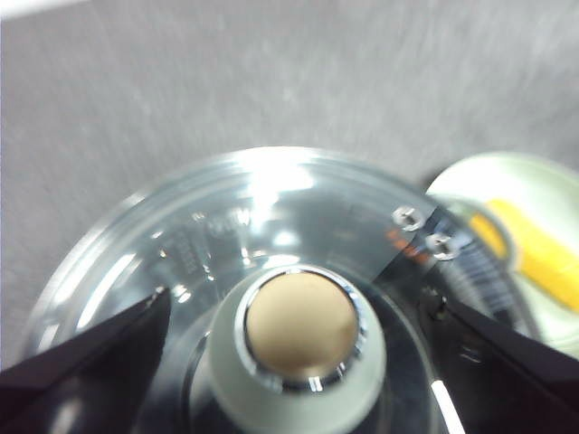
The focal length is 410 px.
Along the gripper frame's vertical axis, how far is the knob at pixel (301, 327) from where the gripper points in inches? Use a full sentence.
To bring the jaws onto the knob at pixel (301, 327) vertically in the wrist view, the gripper should travel 0.5 inches down.
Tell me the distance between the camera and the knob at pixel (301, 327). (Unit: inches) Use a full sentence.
The depth of the knob at pixel (301, 327) is 5.5 inches.
